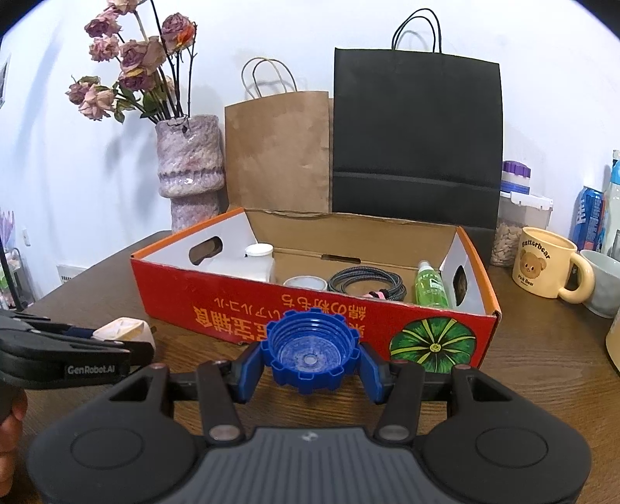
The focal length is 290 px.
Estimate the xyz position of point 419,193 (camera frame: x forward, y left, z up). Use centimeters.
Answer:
(38.2, -15.7, 12.5)

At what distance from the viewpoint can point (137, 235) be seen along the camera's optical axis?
0.699 m

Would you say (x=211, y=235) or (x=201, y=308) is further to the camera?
(x=211, y=235)

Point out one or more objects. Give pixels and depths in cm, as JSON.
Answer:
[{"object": "cube", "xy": [122, 330], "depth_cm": 19.2}, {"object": "box", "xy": [233, 302], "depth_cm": 22.1}, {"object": "black bag", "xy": [417, 136], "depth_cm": 35.0}, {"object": "white bottle", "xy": [258, 260], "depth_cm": 31.7}, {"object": "purple vase", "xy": [192, 171], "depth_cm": 45.2}, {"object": "yellow mug", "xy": [543, 268], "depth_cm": 29.5}]

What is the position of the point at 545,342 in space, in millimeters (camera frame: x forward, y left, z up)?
(223, -247, -65)

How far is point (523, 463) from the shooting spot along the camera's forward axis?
0.119ft

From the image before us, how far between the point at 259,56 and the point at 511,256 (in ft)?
1.940

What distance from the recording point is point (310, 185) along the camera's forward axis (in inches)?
17.92

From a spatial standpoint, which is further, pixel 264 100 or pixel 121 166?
pixel 121 166

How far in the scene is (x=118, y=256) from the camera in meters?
0.479

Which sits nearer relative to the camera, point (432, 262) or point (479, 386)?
point (479, 386)

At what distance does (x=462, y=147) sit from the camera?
1.099 ft

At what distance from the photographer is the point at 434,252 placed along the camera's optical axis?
36.7 cm

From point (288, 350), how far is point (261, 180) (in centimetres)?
39.9

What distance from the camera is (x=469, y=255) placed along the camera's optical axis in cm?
26.0

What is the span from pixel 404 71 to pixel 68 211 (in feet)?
3.610

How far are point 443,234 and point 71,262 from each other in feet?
4.066

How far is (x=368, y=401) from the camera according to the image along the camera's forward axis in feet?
0.618
